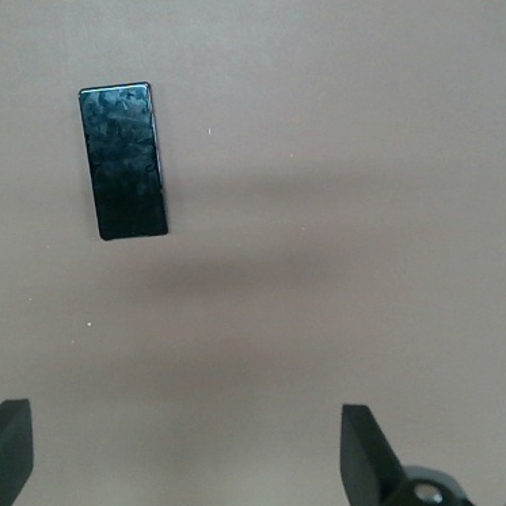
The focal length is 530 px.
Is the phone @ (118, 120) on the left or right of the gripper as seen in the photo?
Left.
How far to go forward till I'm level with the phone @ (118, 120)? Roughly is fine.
Approximately 38 cm.
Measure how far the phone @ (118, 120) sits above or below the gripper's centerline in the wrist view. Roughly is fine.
Up 12 cm.
